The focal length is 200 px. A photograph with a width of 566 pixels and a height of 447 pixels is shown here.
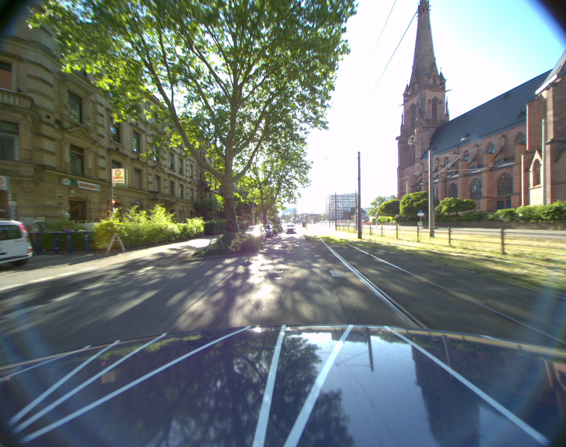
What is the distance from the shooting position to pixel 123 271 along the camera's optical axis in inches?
273

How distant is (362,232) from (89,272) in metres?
16.6

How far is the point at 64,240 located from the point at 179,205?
17952 millimetres

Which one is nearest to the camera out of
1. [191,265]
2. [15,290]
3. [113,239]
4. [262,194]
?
[15,290]

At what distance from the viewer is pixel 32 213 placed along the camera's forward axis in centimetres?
1211

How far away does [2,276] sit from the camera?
6.64 meters

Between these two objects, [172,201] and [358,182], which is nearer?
[358,182]

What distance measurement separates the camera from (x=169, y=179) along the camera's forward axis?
25.9 metres

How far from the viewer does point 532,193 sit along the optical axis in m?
30.0

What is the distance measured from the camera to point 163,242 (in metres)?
15.0

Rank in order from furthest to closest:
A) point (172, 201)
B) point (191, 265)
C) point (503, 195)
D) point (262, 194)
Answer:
point (503, 195), point (262, 194), point (172, 201), point (191, 265)

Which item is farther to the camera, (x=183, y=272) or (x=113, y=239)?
(x=113, y=239)

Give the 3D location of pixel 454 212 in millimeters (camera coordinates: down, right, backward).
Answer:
(-2421, 31091, -36327)

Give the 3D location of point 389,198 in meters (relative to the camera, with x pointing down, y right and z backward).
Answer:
(-7.57, 29.54, -55.84)

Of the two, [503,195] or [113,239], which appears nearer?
[113,239]

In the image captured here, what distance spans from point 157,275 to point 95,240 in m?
7.50

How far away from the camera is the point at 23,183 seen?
1127 centimetres

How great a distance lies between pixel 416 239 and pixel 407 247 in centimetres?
305

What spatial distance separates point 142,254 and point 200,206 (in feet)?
78.2

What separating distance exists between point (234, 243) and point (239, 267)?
306cm

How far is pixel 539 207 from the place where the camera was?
23.8 meters

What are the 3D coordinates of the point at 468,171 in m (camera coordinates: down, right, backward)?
(-12.65, 43.43, -46.68)

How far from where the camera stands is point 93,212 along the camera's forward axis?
51.1 ft
